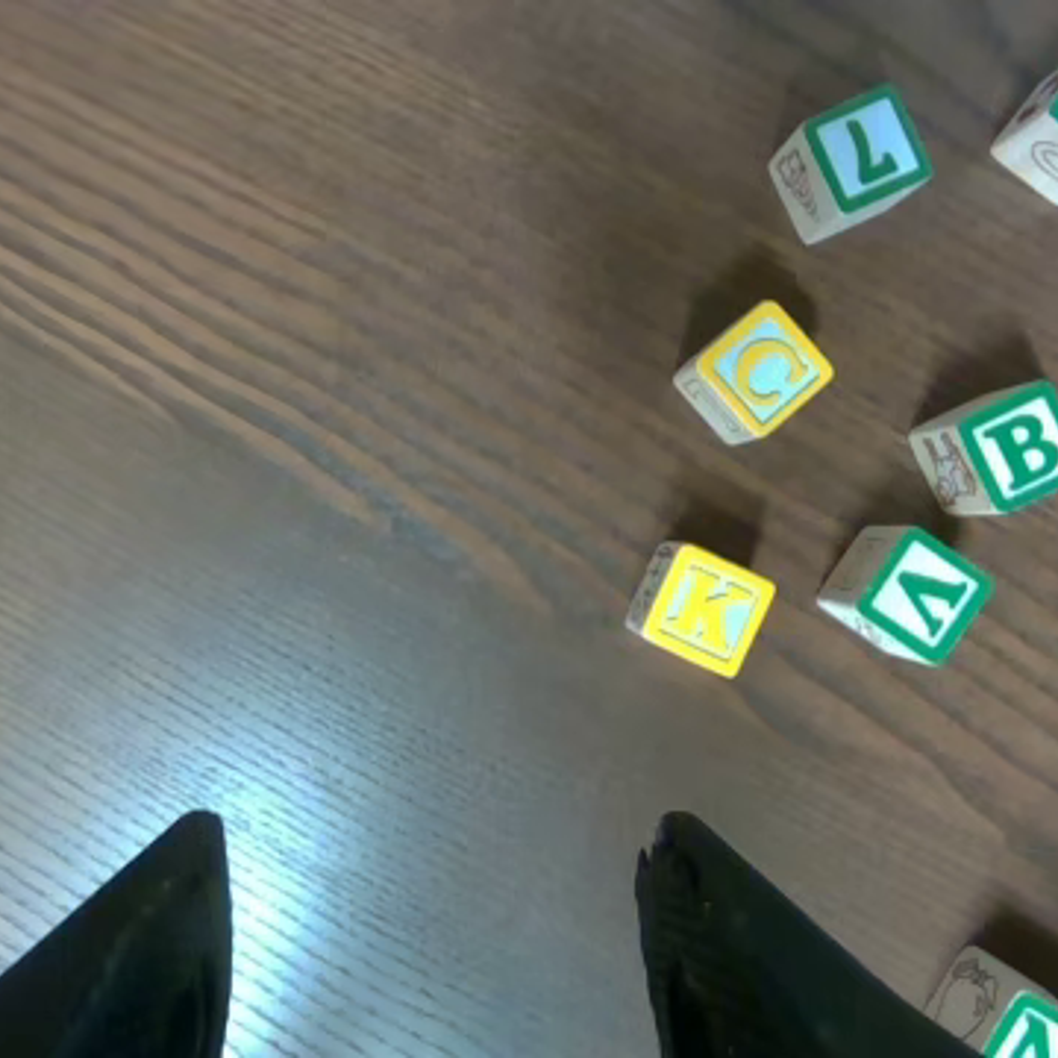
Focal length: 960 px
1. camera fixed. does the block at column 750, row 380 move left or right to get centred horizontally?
Left.
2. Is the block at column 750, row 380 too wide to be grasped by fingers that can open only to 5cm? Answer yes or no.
No.
